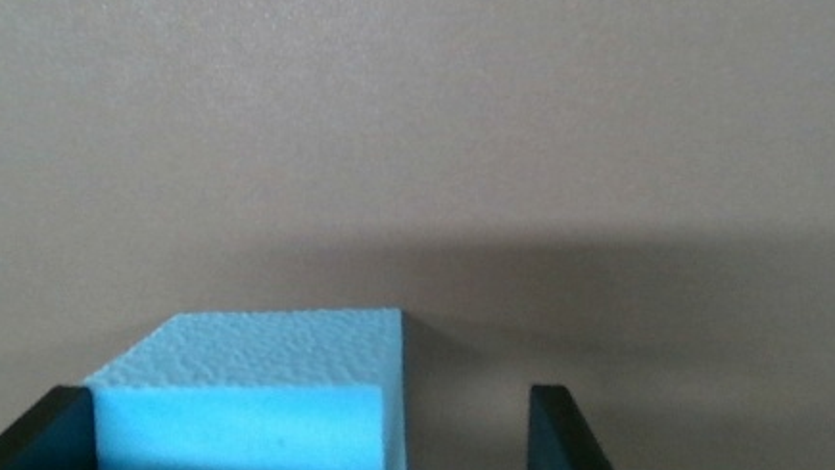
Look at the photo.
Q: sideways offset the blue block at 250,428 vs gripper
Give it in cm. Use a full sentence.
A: Measured sideways from the fingers, the position of the blue block at 250,428 is 1.1 cm to the left.
